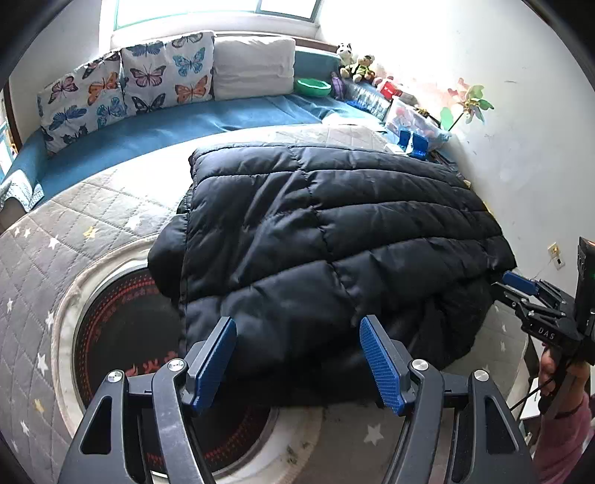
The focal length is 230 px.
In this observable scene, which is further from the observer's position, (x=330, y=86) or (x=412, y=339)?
(x=330, y=86)

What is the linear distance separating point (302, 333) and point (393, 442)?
0.664 feet

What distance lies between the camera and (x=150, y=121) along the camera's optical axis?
0.983 meters

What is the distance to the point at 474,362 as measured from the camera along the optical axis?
0.247m

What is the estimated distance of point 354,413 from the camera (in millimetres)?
209

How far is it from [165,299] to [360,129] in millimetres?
642

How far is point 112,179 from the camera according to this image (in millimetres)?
333

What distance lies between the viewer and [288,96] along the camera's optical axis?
1474 mm

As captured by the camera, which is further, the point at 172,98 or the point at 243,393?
the point at 172,98

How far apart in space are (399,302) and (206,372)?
0.160 metres

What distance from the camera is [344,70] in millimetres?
1592

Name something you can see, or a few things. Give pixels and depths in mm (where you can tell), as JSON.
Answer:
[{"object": "scuffed white wall", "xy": [520, 112]}, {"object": "blue-covered bench", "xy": [178, 126], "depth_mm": 990}]

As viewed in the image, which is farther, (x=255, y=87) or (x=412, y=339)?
(x=255, y=87)

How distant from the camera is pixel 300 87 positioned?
1481mm

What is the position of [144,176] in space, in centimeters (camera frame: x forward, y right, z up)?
(35.2, -29.1, 15.5)

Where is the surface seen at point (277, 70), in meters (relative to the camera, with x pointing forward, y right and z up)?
(1.316, -0.146, 1.409)

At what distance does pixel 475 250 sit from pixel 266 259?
26.5cm

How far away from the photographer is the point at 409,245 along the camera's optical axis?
0.195m
